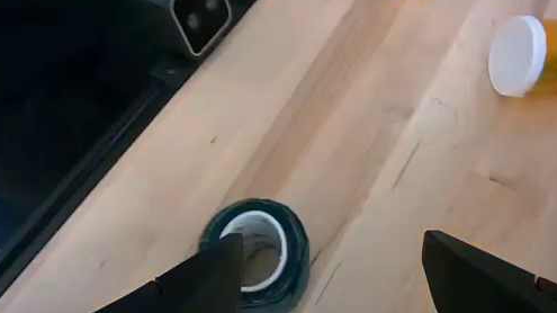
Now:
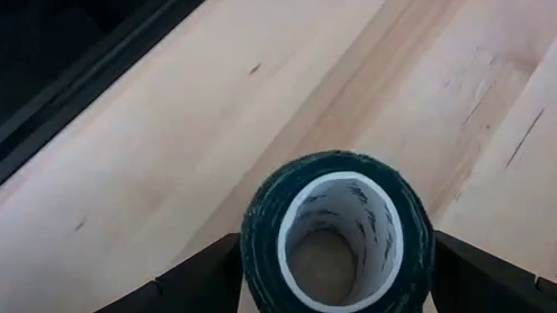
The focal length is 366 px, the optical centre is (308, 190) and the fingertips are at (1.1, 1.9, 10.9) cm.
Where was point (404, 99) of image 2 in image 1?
[320, 148]
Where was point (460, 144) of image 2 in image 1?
[360, 176]
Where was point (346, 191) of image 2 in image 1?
[259, 222]
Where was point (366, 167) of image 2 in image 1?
[266, 206]
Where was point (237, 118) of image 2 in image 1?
[203, 177]
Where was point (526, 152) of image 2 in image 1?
[407, 176]
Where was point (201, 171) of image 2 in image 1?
[179, 219]
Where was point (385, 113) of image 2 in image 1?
[307, 159]
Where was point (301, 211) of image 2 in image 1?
[238, 236]
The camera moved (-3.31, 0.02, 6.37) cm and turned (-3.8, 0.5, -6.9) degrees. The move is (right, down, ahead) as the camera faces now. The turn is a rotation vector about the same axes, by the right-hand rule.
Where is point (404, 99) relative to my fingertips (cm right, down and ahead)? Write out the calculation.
In image 1: (320, 148)
Lens distortion: small
Corrected for the turn = (320, 148) rotated by (3.8, -0.5, 6.9) degrees = (323, 125)
Shift in x = 323 - 404 = -81 px
Pixels from centre = 323 - 308 = 15 px
Depth = (focal length * move right - pixels from centre * move ahead) / shift = (366 * (-3.31) - 15 * 6.37) / (-81) = (-1211.46 - 95.55) / (-81) = -1307.01 / (-81) = 16.1 cm
Right of the camera = (x - centre x) * depth / focal length = (404 - 308) * 16.1 / 366 = 4.2 cm
Down from the camera = (y - centre y) * depth / focal length = (99 - 190) * 16.1 / 366 = -4.0 cm
From the fingertips = (right, down, depth) - fingertips = (4.2, -4.0, 16.1) - (1.1, 1.9, 10.9) = (3.1, -5.9, 5.2) cm
Would closing now pinch that exact spot? no
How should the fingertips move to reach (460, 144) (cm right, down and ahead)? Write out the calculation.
In image 1: (360, 176)
Lens distortion: small
Corrected for the turn = (360, 176) rotated by (3.8, -0.5, 6.9) degrees = (360, 158)
Shift in x = 360 - 460 = -100 px
Pixels from centre = 360 - 308 = 52 px
Depth = (focal length * move right - pixels from centre * move ahead) / shift = (366 * (-3.31) - 52 * 6.37) / (-100) = (-1211.46 - 331.24) / (-100) = -1542.7 / (-100) = 15.4 cm
Right of the camera = (x - centre x) * depth / focal length = (460 - 308) * 15.4 / 366 = 6.4 cm
Down from the camera = (y - centre y) * depth / focal length = (144 - 190) * 15.4 / 366 = -1.9 cm
From the fingertips = (right, down, depth) - fingertips = (6.4, -1.9, 15.4) - (1.1, 1.9, 10.9) = (5.3, -3.8, 4.5) cm
Would closing now pinch that exact spot? no
